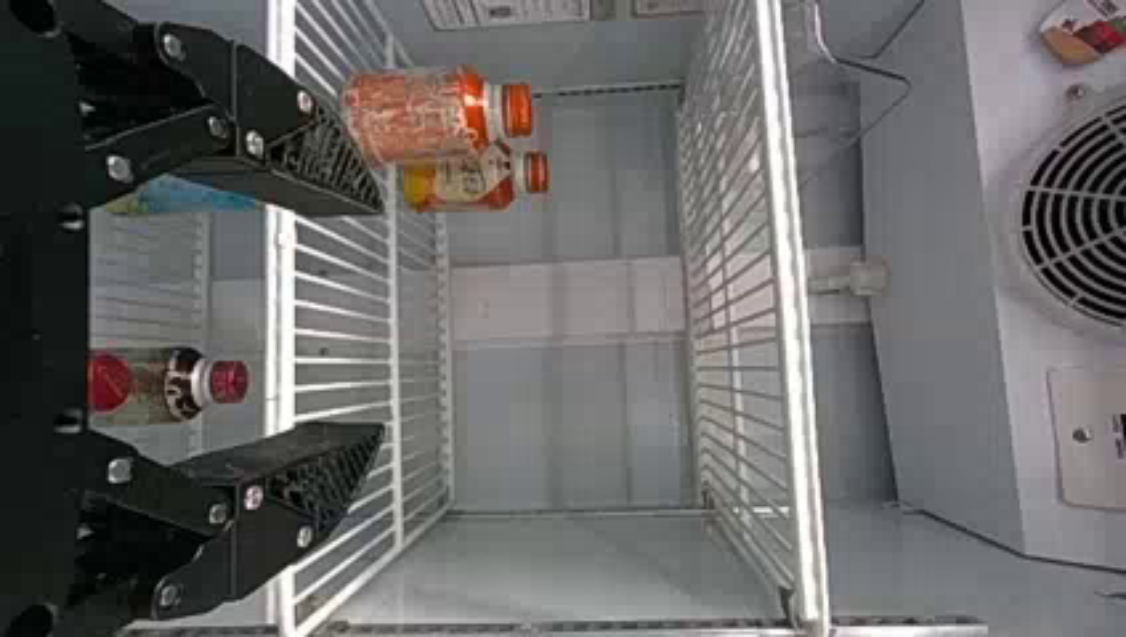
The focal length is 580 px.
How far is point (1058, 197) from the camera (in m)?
0.412
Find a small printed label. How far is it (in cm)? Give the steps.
Location: (1092, 431)
Endpoints: (1086, 370), (1086, 505)
Span in pixels = 505 - 370 = 135 px
Real span ≈ 9.6 cm
Distance = focal length × real span / span in pixels = 580 × 9.6 / 135 = 41.2 cm
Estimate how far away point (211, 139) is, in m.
0.118
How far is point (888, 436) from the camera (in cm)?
62.2
